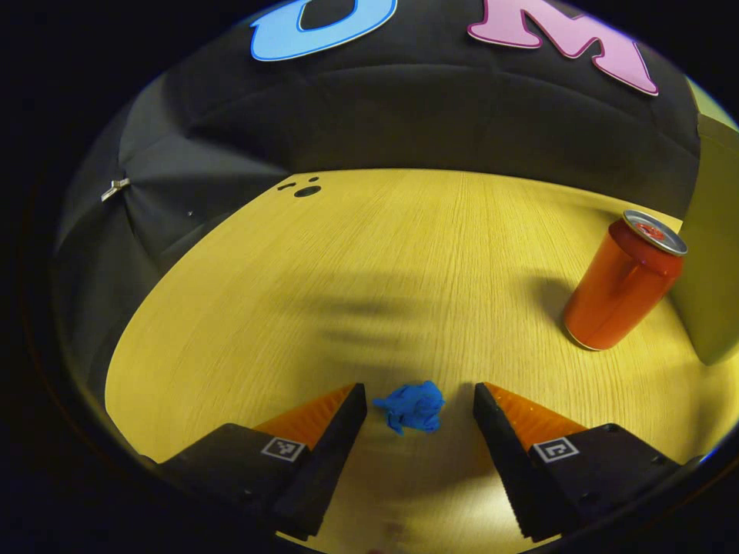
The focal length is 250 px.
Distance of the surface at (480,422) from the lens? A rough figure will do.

Looks like 0.10 m.

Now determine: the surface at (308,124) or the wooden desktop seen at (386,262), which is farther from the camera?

It would be the surface at (308,124).

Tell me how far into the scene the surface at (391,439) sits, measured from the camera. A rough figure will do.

Estimated at 0.12 m.

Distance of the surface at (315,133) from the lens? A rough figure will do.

Roughly 0.41 m.

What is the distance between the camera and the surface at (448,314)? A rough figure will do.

Approximately 0.18 m.

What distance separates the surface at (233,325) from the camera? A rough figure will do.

Its depth is about 0.21 m.

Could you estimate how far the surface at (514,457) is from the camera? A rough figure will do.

It's roughly 0.06 m from the lens.

